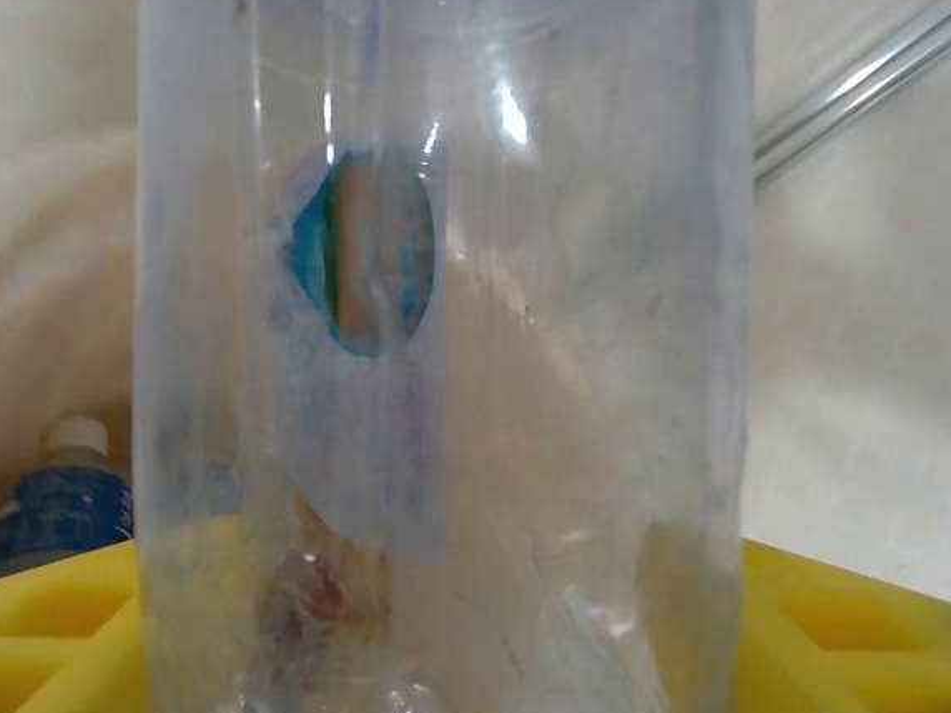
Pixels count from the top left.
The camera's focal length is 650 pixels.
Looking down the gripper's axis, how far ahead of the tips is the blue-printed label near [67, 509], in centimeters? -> 15.9 cm
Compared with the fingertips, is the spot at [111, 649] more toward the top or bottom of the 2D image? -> bottom
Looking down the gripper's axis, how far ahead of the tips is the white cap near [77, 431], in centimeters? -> 20.4 cm
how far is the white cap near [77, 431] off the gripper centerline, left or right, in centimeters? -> 19.8 cm left
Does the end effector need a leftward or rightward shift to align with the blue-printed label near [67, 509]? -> left
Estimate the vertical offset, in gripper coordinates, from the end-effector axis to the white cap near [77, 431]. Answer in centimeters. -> 13.3 cm down
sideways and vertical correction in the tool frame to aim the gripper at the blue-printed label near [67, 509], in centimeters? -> 18.3 cm left, 14.5 cm down
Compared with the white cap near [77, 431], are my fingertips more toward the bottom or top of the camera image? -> bottom
